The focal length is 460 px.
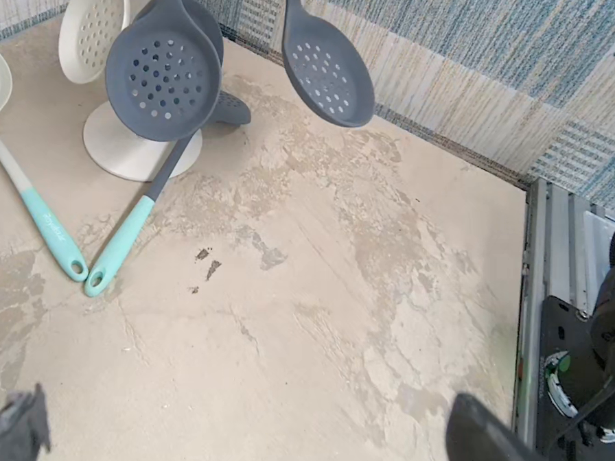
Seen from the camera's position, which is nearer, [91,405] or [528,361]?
[91,405]

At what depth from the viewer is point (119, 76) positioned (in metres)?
0.37

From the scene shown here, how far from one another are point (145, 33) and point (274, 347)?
0.28 meters

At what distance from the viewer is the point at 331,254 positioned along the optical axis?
0.51 metres

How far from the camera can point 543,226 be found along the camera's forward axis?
0.65 meters

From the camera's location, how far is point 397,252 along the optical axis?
54.4cm

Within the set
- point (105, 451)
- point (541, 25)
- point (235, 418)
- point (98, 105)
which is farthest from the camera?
point (541, 25)

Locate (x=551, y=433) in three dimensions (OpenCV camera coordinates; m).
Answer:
(0.203, 0.157, 0.459)

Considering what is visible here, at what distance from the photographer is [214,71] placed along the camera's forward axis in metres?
0.38

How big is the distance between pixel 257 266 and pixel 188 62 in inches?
7.92

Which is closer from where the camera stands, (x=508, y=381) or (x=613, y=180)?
(x=508, y=381)

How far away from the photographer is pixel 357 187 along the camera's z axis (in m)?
0.58

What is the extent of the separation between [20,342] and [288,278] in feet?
0.79

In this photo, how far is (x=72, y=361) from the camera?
362 mm

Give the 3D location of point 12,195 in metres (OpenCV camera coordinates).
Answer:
(-0.292, -0.031, 0.422)

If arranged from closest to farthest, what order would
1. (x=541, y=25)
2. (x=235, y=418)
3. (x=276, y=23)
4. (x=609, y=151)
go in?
(x=235, y=418) → (x=541, y=25) → (x=609, y=151) → (x=276, y=23)

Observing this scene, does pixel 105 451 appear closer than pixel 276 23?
Yes

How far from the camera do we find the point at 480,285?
553 mm

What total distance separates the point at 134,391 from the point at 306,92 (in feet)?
0.85

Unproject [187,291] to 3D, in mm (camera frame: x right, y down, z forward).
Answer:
(-115, 51, 432)

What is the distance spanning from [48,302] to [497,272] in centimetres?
47.3

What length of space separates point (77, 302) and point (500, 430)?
378mm

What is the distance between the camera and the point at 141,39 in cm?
36.8
